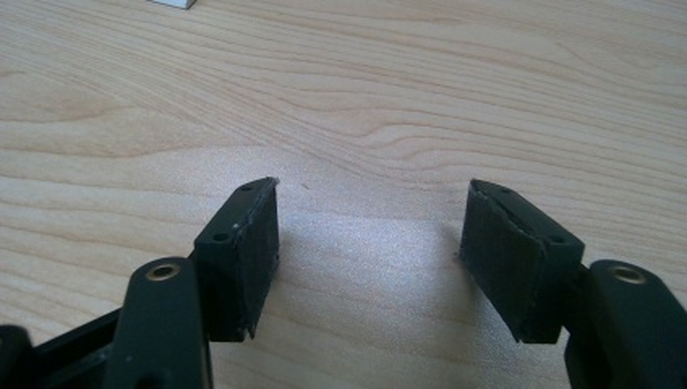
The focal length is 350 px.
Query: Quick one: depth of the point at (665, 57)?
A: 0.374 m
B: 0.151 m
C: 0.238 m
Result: B
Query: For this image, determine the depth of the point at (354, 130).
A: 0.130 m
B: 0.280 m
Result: A
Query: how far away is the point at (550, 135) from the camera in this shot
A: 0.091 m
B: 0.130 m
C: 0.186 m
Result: B
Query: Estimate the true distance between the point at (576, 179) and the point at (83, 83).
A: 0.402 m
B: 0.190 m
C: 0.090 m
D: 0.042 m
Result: B
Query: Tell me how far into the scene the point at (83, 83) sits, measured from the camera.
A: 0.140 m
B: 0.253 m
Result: A
